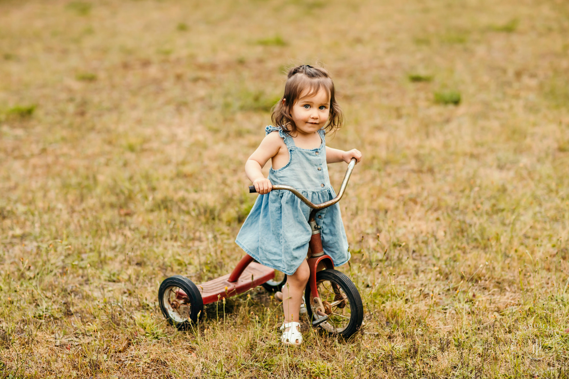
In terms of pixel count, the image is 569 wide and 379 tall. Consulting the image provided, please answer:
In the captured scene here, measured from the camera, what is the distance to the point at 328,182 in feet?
10.3

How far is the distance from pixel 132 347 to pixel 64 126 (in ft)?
18.6

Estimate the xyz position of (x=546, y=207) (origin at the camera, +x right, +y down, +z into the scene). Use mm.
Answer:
(2636, 183, 4820)

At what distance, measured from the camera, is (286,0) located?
56.5 ft

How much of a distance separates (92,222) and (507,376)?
3.88 metres

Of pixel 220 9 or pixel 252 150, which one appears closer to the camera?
pixel 252 150

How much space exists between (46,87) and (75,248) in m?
6.69

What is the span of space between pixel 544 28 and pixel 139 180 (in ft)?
37.2

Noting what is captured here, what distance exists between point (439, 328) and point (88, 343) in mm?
2401

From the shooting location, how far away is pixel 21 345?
125 inches

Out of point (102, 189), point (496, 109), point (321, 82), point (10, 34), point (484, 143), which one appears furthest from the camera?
point (10, 34)

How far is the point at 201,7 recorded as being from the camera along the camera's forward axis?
56.6 ft

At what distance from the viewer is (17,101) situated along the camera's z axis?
8867 millimetres

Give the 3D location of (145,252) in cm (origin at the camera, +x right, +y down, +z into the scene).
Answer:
(-126, 58, 434)

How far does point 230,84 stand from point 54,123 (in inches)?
129

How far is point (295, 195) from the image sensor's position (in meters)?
2.97

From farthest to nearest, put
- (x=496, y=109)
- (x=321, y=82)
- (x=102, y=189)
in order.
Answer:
(x=496, y=109)
(x=102, y=189)
(x=321, y=82)

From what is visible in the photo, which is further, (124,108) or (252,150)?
(124,108)

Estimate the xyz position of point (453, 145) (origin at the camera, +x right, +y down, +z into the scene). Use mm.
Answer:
(2302, -599, 6500)

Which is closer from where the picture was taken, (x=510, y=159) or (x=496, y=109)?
(x=510, y=159)

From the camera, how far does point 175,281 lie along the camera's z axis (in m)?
3.33

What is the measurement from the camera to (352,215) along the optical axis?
16.2 feet

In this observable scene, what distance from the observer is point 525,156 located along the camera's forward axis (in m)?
6.12
